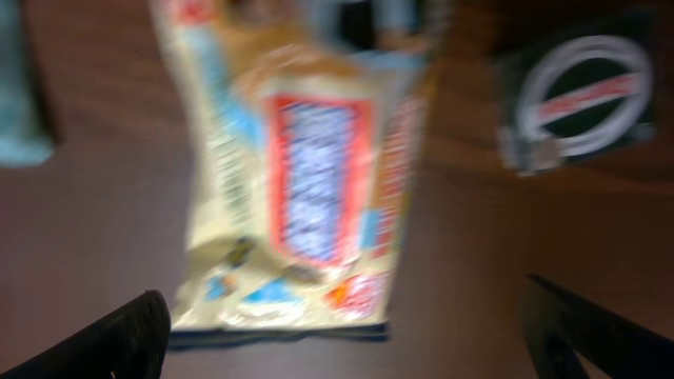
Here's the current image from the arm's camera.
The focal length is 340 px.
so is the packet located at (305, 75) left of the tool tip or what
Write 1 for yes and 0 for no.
1
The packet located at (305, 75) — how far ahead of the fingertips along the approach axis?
0.072 meters
